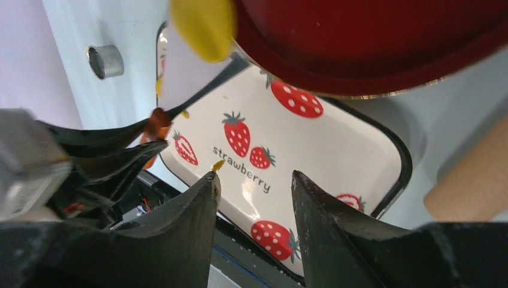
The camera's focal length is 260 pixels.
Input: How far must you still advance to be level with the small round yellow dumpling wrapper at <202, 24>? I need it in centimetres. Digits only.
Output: 6.9
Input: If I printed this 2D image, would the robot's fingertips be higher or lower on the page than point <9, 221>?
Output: higher
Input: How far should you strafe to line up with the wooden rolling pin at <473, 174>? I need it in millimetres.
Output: 150 right
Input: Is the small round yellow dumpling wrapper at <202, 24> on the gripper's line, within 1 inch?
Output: no
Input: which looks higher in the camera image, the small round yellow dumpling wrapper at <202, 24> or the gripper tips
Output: the small round yellow dumpling wrapper at <202, 24>
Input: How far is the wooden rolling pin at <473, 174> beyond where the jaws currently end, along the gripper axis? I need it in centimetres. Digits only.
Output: 1.5
